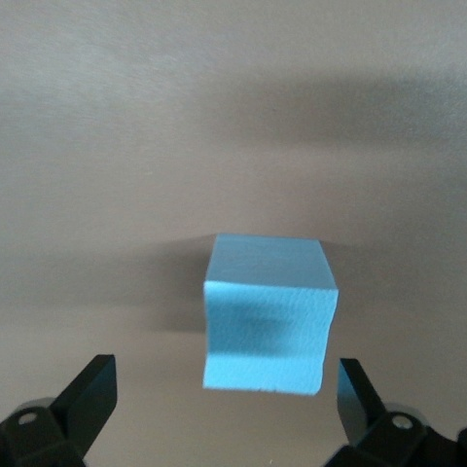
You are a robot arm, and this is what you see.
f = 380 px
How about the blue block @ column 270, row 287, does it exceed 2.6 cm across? yep
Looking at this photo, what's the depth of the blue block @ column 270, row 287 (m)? 0.156 m
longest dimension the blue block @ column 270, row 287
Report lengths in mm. 80 mm
